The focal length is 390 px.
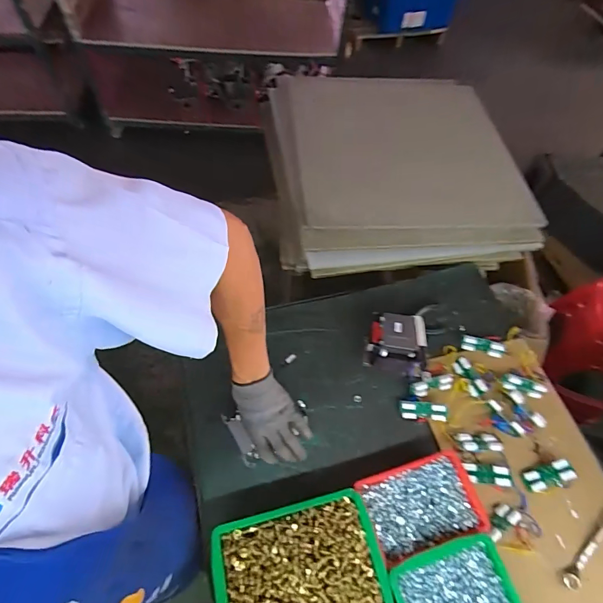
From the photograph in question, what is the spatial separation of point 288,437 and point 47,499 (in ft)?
1.375

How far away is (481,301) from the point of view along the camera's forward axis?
949 mm

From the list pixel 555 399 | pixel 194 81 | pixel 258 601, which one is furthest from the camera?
pixel 194 81

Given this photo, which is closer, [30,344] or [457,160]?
[30,344]

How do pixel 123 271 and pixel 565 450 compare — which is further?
pixel 565 450

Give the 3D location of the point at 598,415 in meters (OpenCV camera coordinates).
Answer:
(1.126, 0.434, 1.475)

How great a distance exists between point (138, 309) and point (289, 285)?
4.544ft

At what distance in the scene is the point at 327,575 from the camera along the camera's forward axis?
56.8 centimetres

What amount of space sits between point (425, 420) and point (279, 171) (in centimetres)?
95.4

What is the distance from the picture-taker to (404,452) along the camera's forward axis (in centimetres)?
75.0

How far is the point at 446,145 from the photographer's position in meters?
1.162

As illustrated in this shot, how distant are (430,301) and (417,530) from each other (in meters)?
0.471

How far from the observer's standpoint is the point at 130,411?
0.458m

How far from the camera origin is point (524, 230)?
0.967 meters

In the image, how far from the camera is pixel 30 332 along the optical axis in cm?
20.7

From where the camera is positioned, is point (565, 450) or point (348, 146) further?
point (348, 146)

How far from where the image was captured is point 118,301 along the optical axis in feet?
0.838

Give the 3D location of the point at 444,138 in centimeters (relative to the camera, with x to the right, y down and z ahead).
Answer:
(42.4, -48.4, 115.3)

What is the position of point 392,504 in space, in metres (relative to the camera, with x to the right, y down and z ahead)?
(0.156, 0.349, 0.670)

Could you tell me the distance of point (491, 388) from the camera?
810 mm

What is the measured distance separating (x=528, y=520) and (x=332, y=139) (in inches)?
42.46

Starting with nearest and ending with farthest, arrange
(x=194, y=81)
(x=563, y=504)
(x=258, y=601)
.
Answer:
(x=258, y=601) → (x=563, y=504) → (x=194, y=81)

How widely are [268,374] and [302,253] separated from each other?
1.288ft
